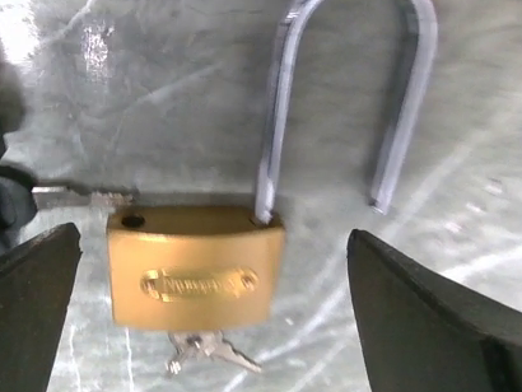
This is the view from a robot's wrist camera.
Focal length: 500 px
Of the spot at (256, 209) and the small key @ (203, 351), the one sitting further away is the small key @ (203, 351).
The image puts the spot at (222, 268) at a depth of 16.5 centimeters.
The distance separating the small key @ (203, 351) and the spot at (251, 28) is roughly 13.5 centimeters.
